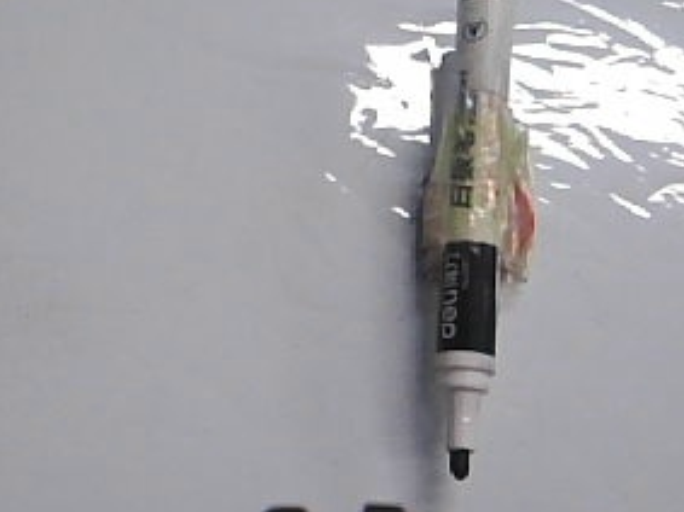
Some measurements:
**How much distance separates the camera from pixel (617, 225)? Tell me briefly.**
Depth: 333 millimeters.

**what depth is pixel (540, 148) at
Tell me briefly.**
Roughly 339 millimeters.

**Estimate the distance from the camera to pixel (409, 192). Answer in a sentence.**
It's 331 millimeters away.

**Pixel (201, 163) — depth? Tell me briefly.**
Somewhere near 329 millimeters.

